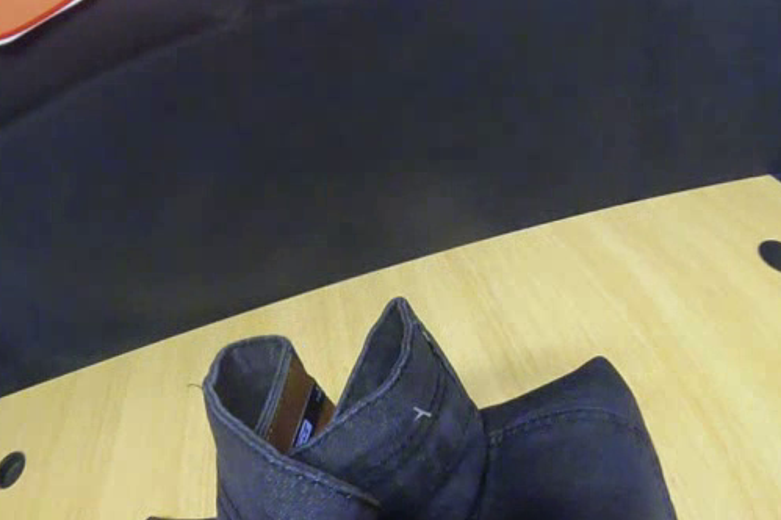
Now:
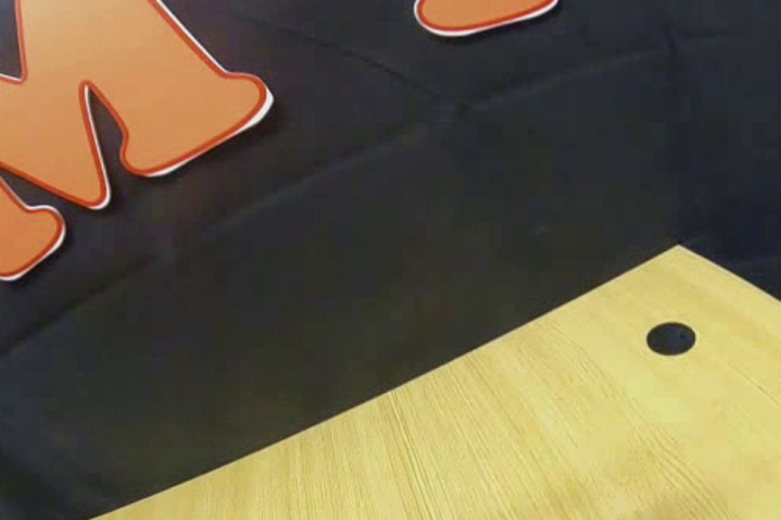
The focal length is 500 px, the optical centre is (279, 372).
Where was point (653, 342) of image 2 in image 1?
[765, 256]
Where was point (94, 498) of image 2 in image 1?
[55, 353]
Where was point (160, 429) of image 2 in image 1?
[157, 264]
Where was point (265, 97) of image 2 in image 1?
out of view
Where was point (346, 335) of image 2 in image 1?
[434, 167]
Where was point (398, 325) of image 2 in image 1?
[497, 167]
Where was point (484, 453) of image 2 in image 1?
[596, 335]
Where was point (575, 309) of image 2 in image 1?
[671, 203]
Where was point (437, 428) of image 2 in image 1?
[530, 298]
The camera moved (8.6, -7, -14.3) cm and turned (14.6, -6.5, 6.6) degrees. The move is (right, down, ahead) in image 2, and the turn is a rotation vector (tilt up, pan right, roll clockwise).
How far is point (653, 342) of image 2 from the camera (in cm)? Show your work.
Match in image 1: (765, 256)
Lens distortion: too large to triangulate
Depth ≈ 41.6 cm
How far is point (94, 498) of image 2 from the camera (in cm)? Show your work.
Match in image 1: (55, 353)
Lens distortion: too large to triangulate
Depth ≈ 74.8 cm
